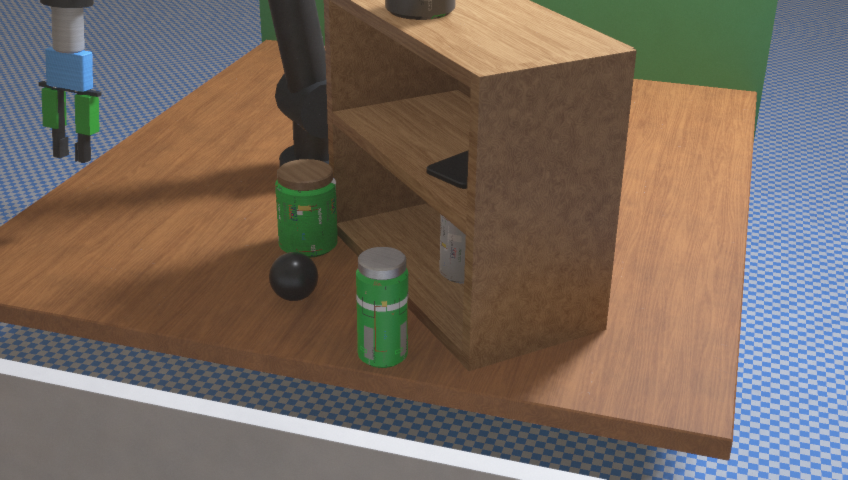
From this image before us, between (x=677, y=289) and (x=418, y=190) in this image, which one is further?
(x=677, y=289)

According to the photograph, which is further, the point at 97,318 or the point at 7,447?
the point at 97,318

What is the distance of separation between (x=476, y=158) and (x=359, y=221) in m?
0.46

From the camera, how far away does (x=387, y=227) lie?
5.100 ft

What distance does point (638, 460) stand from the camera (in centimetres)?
210.2

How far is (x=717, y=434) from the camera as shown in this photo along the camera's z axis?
1.17 metres

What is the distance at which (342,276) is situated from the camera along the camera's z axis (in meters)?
1.46

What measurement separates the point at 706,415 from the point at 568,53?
0.43 meters

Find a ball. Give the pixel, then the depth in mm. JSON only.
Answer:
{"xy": [293, 276], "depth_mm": 1364}

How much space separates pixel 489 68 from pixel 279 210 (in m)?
0.48

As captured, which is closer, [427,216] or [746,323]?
[427,216]

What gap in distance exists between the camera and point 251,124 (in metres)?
1.95

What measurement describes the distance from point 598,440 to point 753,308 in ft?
2.25

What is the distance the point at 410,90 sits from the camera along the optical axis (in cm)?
152.7

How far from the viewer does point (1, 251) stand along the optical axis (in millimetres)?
1514

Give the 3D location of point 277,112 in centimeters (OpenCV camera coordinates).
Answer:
(-27.4, -23.9, 200.0)

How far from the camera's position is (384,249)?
124.5 centimetres

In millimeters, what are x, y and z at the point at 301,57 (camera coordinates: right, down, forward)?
(-186, -277, 1622)
